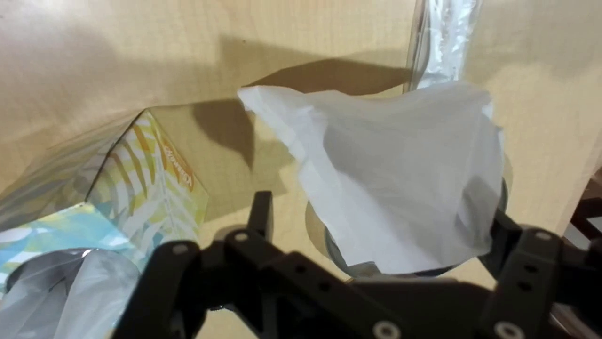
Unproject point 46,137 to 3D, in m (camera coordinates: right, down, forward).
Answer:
(-0.234, -0.030, 0.314)

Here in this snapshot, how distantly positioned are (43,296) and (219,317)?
0.316 m

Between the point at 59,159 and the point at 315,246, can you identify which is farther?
the point at 315,246

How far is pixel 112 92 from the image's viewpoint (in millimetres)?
297

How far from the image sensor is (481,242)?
0.456 feet

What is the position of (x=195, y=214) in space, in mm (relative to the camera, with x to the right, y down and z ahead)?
(-101, 42, 324)

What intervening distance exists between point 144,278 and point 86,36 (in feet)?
0.838

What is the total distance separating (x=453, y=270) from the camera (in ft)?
1.628

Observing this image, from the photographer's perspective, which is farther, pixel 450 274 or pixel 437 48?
pixel 450 274

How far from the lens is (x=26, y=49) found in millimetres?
271

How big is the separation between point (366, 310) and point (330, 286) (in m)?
0.013

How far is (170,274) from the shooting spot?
9.5cm

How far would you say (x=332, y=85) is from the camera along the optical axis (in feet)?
1.029

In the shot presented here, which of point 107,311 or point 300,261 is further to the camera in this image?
point 107,311

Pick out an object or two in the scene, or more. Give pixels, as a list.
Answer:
- tissue (400,174)

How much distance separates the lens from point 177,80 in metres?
0.297

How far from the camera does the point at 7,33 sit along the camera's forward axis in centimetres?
26.4

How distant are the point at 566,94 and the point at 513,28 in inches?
4.05
